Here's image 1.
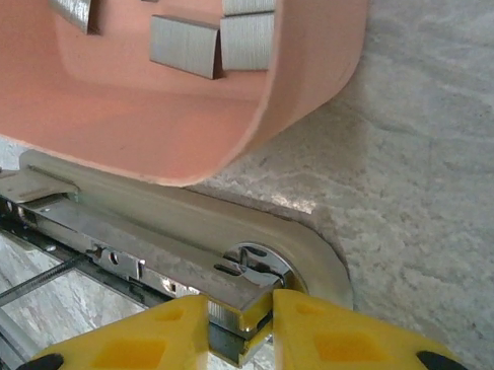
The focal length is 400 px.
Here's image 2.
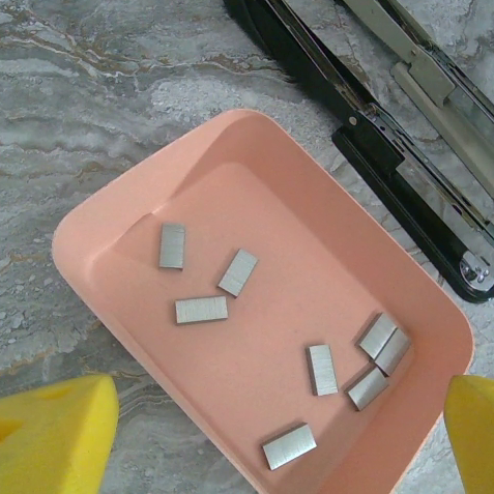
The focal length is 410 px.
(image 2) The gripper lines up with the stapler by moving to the right.
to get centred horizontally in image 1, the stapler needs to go right.
